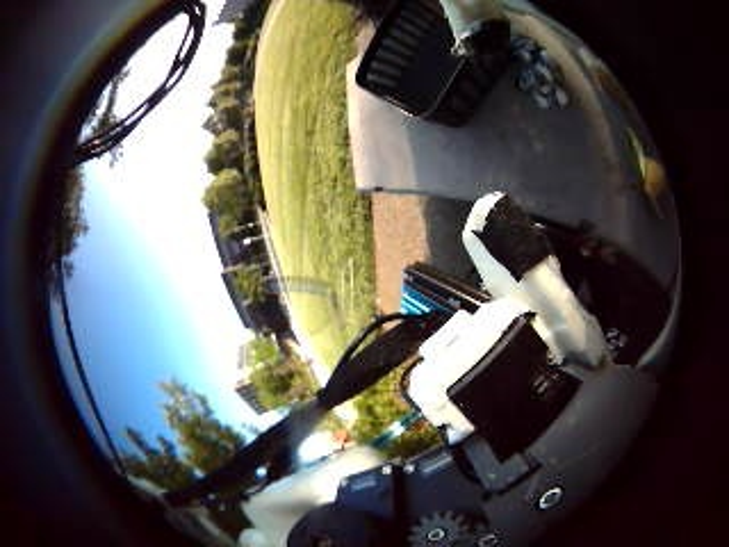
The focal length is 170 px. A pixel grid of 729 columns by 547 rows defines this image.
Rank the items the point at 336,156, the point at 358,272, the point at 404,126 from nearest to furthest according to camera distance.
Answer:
the point at 404,126 < the point at 336,156 < the point at 358,272

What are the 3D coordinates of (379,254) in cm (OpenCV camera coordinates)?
(15.1, -14.4, 170.4)

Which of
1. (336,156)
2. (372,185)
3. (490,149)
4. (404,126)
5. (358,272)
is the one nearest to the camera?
(490,149)

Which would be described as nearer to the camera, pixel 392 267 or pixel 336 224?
pixel 392 267

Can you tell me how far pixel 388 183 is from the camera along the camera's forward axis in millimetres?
570

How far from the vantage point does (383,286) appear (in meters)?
1.81

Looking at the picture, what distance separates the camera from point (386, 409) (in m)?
1.44

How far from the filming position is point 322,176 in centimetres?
212.6

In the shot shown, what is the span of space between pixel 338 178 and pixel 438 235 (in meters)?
1.34

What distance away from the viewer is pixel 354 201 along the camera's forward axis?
1717mm

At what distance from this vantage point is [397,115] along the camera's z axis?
1.363 ft

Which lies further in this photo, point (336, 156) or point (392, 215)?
point (336, 156)

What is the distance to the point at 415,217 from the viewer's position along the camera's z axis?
1.18m

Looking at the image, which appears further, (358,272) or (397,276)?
(358,272)

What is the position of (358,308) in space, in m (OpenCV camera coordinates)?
(-0.076, 0.586, 2.492)

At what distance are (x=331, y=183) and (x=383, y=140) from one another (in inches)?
65.81

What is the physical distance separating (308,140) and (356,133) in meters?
2.17

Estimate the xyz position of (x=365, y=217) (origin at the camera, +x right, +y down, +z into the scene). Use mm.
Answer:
(16, -496, 1649)

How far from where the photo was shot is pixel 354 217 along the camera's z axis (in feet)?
5.99

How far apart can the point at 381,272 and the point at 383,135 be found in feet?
4.50

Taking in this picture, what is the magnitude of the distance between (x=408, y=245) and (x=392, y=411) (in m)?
1.61

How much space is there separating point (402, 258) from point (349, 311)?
5.445ft

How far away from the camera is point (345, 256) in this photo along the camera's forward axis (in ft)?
7.68
